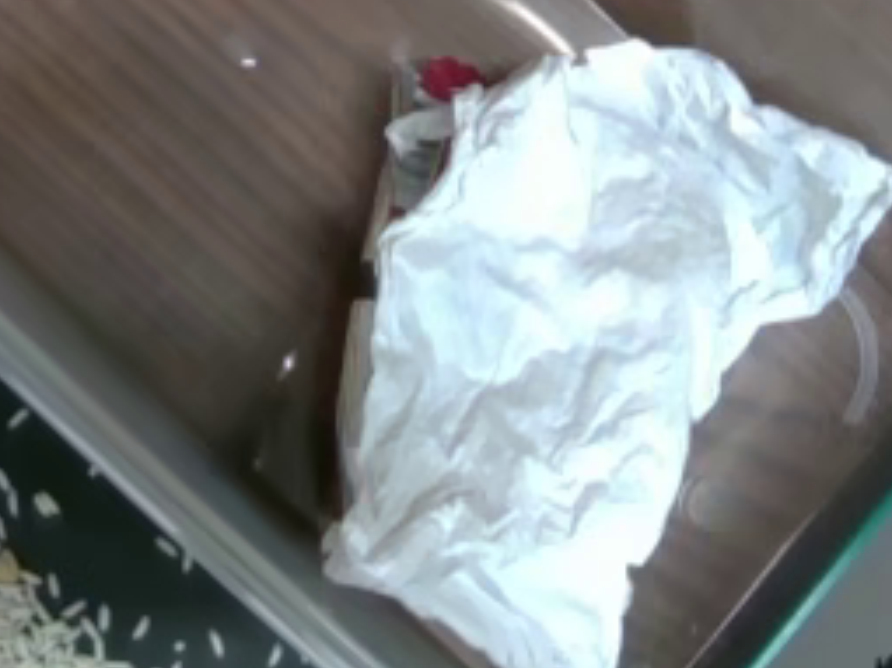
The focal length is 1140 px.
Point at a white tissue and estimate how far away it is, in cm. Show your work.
Pixel: (641, 222)
Edges: (375, 265), (691, 431)
Span in pixels = √((691 - 375)² + (431 - 265)²) = 357 px
Actual span ≈ 8.0 cm
Distance from the camera = focal length · actual span / span in pixels = 1140 · 8.0 / 357 = 25.5 cm
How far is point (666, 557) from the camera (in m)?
0.315
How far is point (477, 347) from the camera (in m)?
0.256
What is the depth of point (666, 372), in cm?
25.5
